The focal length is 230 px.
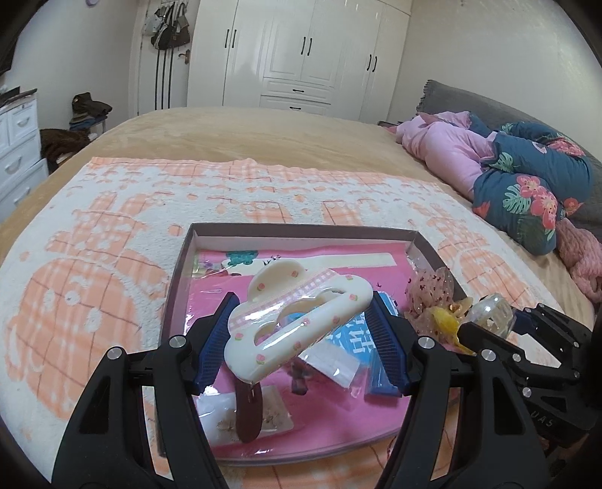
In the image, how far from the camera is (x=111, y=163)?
40.1 cm

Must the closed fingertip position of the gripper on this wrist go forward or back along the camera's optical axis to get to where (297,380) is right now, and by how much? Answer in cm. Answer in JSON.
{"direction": "forward", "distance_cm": 3.3}

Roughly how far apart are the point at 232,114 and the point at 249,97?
136.2 cm

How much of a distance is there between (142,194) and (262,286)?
1.159 ft

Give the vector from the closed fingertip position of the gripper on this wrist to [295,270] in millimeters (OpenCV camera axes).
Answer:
(-2, -20, -23)

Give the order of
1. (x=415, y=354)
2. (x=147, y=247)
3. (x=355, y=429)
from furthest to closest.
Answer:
1. (x=147, y=247)
2. (x=355, y=429)
3. (x=415, y=354)

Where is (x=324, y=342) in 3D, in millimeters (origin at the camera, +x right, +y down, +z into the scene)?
(20, 88, 185)

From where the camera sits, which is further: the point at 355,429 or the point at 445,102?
the point at 445,102

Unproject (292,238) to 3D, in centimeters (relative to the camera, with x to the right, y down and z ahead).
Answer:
(-0.9, -0.1, 27.6)

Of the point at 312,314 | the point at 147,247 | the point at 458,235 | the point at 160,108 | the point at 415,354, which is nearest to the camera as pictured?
the point at 415,354

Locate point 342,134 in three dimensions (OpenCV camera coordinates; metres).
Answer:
(0.198, -0.499, 1.007)

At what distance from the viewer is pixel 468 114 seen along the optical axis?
3.687ft

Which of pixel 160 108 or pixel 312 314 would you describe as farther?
pixel 160 108

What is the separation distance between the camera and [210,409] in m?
0.120

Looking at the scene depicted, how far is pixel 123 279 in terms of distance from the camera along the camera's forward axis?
0.195 metres

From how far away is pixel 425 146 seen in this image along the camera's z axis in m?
0.811

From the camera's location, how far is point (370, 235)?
0.296 metres

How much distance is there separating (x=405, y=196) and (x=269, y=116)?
884mm

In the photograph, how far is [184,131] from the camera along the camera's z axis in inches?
27.18

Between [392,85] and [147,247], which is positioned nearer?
[147,247]

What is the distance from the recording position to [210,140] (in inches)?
24.06

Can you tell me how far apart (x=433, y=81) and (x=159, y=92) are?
312.1 cm

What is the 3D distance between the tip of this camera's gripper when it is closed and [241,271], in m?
0.132

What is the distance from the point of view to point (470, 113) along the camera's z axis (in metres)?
1.119

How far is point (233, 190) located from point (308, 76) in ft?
7.840

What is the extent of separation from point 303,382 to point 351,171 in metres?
0.520

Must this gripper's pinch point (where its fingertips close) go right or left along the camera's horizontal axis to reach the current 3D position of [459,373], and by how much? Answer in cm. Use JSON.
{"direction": "right", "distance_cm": 5.6}
